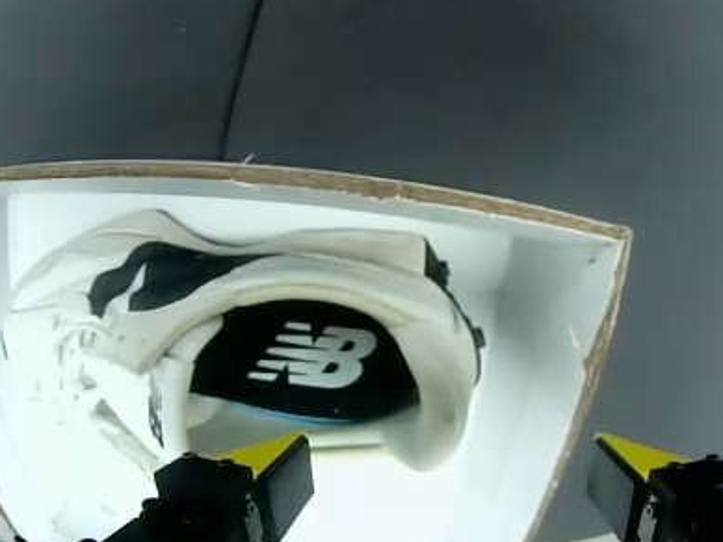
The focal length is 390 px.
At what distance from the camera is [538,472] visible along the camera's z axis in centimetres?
14.9

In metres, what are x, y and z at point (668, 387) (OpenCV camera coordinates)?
(0.255, 0.098, 0.247)

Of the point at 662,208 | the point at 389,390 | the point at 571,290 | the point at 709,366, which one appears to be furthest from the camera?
the point at 709,366

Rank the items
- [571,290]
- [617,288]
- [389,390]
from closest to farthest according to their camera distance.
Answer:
[617,288] → [571,290] → [389,390]

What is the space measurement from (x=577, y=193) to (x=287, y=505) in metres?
0.22

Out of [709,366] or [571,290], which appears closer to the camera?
[571,290]

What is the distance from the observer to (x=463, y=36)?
191 mm

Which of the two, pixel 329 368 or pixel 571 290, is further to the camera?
pixel 329 368

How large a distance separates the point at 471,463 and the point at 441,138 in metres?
0.21

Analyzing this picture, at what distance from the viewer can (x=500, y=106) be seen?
0.20 metres

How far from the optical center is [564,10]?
184 mm

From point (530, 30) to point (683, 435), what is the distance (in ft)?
1.26

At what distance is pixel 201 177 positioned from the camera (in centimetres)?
11.1

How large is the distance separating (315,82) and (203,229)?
100 mm

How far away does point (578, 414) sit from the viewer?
0.13 m

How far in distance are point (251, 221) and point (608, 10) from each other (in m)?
0.26

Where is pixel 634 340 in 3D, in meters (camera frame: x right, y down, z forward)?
(0.199, 0.051, 0.235)

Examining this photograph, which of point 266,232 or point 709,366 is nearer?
point 266,232

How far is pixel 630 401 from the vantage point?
0.814ft

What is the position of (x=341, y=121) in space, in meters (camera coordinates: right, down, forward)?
(-0.014, -0.081, 0.203)

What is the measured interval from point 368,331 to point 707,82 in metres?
0.31

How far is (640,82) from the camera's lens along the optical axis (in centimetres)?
19.2

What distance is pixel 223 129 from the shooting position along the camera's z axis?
203mm
